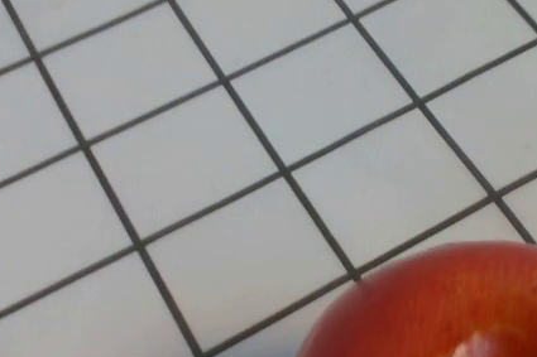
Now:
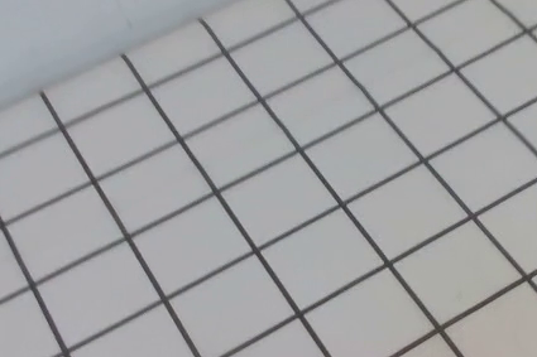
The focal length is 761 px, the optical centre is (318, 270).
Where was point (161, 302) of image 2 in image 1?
[78, 148]
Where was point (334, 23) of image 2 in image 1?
out of view
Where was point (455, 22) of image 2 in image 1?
out of view
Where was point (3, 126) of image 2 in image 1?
out of view
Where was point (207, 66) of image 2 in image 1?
out of view
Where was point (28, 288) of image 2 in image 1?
out of view
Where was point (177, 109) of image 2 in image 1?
out of view
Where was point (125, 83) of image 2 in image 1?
out of view
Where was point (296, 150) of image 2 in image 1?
out of view
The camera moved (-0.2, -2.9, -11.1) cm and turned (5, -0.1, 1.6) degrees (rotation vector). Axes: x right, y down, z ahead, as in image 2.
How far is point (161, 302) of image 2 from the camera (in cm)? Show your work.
Match in image 1: (78, 148)
Lens distortion: small
Without the rotation = (78, 148) rotated by (-5, 0.1, -1.6) degrees = (79, 222)
Shift in x = 79 - 161 = -82 px
Pixels from centre = 79 - 318 = -239 px
Depth = (focal length × move right - pixels from centre × move ahead) / shift = (761 × (-0.2) - (-239) × (-11.1)) / (-82) = (-152.2 - 2652.9) / (-82) = -2805.1 / (-82) = 34.2 cm
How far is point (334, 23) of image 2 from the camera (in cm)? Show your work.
Match in image 1: out of view, so can't triangulate
Depth ≈ 43.7 cm
